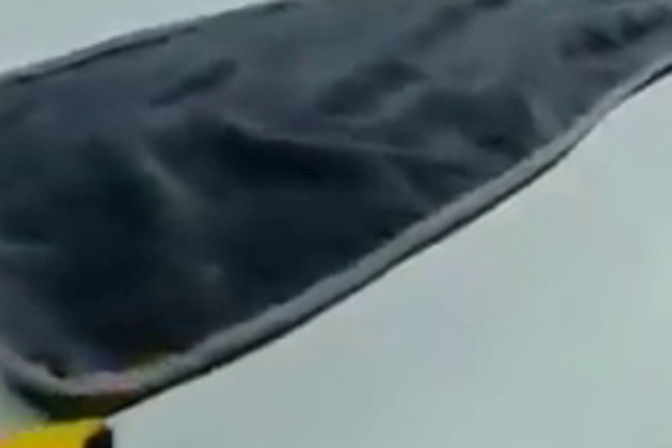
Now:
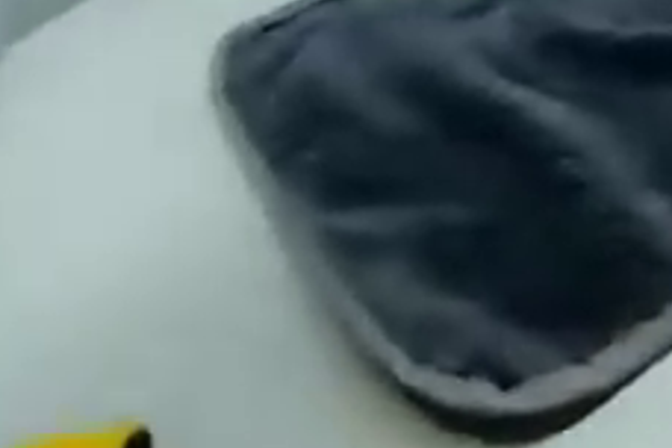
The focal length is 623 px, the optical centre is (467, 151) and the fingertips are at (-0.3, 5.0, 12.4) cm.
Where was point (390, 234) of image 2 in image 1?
[24, 264]
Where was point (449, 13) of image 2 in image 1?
[148, 97]
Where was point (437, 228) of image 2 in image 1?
[58, 266]
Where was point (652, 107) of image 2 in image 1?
[253, 199]
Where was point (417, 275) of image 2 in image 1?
[31, 297]
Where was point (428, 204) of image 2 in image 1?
[61, 248]
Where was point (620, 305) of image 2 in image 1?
[157, 340]
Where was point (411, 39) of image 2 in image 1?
[109, 115]
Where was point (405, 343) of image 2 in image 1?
[7, 340]
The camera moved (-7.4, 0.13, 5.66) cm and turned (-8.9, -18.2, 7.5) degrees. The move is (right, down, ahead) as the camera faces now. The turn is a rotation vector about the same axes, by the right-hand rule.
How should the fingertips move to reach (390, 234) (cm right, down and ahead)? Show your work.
Match in image 1: (24, 264)
Lens distortion: too large to triangulate
Depth ~ 20.4 cm
Right of the camera = (x - centre x) * depth / focal length = (390 - 467) * 20.4 / 623 = -2.5 cm
Down from the camera = (y - centre y) * depth / focal length = (234 - 151) * 20.4 / 623 = 2.7 cm
Offset = (right, down, depth) - fingertips = (-2.5, 2.7, 20.4) - (-0.3, 5.0, 12.4) = (-2.2, -2.3, 8.0) cm
Would the fingertips close on that exact spot? no
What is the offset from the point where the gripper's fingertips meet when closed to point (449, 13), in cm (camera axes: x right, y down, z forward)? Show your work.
Match in image 1: (148, 97)
Lens distortion: too large to triangulate
Depth ~ 31.7 cm
Right of the camera = (x - centre x) * depth / focal length = (449 - 467) * 31.7 / 623 = -0.9 cm
Down from the camera = (y - centre y) * depth / focal length = (13 - 151) * 31.7 / 623 = -7.0 cm
Offset = (right, down, depth) - fingertips = (-0.9, -7.0, 31.7) - (-0.3, 5.0, 12.4) = (-0.6, -12.0, 19.3) cm
Would the fingertips close on that exact spot? no
